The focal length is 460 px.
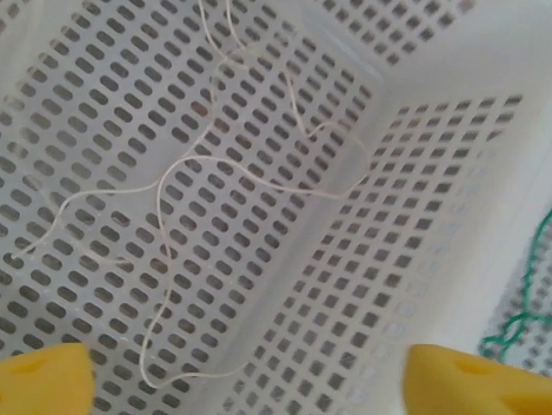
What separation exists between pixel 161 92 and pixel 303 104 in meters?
0.086

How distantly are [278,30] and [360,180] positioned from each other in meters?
0.104

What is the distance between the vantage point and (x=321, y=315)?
0.241m

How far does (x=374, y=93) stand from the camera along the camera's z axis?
0.303 meters

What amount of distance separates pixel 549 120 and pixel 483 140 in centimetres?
2.8

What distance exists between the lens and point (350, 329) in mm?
218

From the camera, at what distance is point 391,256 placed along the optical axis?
0.227 meters

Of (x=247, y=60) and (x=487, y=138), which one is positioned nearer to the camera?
(x=487, y=138)

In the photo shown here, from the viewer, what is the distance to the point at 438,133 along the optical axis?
0.254 m

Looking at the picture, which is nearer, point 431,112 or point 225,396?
point 225,396

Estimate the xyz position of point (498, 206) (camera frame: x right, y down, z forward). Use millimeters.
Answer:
(95, 0, 206)

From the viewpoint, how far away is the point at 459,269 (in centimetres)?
19.9

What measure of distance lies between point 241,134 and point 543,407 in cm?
21.6

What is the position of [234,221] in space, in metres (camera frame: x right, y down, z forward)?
(-0.024, 0.008, 0.268)

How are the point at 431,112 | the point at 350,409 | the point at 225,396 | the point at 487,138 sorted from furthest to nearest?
the point at 431,112
the point at 225,396
the point at 487,138
the point at 350,409

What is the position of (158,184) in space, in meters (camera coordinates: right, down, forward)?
(-0.065, -0.013, 0.252)

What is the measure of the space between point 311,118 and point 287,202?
0.054 m

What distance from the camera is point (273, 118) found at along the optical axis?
277mm

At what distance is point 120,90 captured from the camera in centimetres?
24.5

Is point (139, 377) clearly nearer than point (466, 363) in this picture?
No

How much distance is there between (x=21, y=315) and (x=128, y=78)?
137 millimetres

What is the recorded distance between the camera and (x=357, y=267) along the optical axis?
0.793ft

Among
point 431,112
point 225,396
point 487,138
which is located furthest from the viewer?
point 431,112
